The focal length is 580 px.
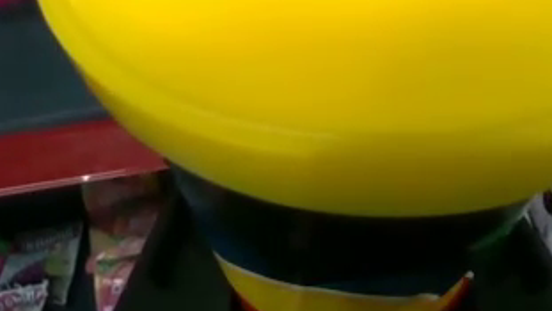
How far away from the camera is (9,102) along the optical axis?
397 mm

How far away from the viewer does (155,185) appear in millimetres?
822

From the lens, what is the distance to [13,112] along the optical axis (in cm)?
38.6

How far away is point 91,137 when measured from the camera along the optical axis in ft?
1.213

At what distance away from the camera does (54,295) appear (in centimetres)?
75.1

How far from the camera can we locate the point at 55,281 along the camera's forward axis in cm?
76.4

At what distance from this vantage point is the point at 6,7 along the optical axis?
0.500m

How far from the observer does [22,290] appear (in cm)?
73.7
